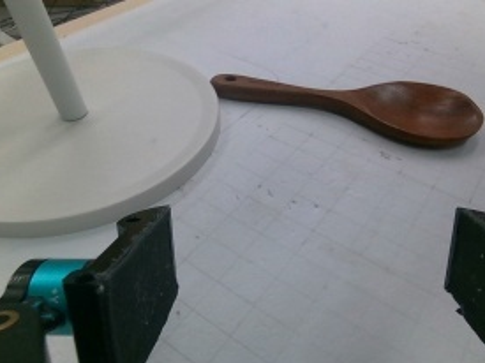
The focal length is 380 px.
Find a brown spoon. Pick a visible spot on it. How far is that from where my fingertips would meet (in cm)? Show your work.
Where the fingertips would meet: pixel (306, 236), depth ≈ 11.4 cm
Brown spoon: pixel (420, 113), depth ≈ 28.9 cm
Ahead = object depth - fingertip depth = 28.9 - 11.4 = 17.5 cm
Right of the fingertips ≈ 10.2 cm
Down from the fingertips ≈ -8.1 cm
Total distance = √(ahead² + right² + down²) = √(17.5² + 10.2² + (-8.1)²) = 21.8 cm
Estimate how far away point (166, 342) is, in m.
0.178
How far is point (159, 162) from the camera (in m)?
0.246
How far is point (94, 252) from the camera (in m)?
0.210
